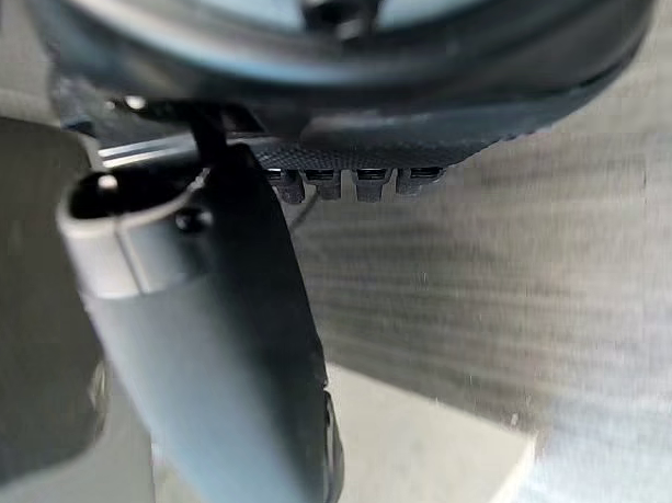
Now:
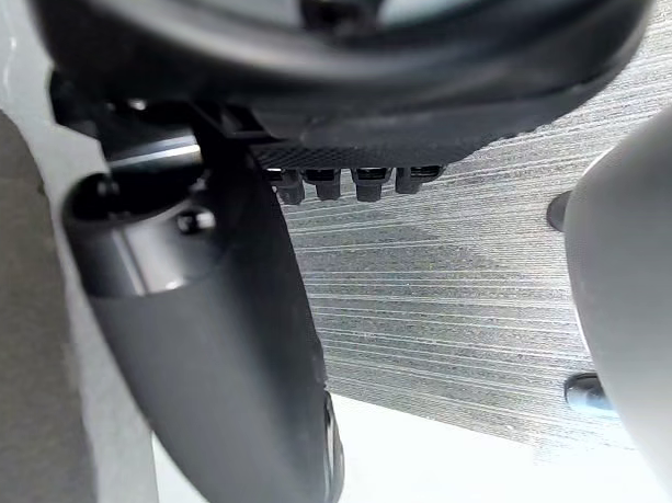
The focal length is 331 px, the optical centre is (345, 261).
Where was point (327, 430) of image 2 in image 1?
on the gripper
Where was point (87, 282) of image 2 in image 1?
on the gripper
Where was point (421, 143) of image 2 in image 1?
on the gripper
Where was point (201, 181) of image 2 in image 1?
on the gripper
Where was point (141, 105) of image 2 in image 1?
on the gripper
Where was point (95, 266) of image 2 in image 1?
on the gripper
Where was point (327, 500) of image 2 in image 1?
on the gripper
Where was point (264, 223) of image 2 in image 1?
on the gripper
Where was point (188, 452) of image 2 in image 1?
on the gripper
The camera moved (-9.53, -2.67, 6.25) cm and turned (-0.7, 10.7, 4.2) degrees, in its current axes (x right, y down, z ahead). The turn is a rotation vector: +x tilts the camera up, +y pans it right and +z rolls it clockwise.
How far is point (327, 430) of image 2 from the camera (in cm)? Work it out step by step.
In image 1: it moves with the camera, so can't triangulate
Depth by eye: about 8.4 cm
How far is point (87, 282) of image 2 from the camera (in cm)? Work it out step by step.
In image 1: it moves with the camera, so can't triangulate
Depth by eye: about 4.9 cm
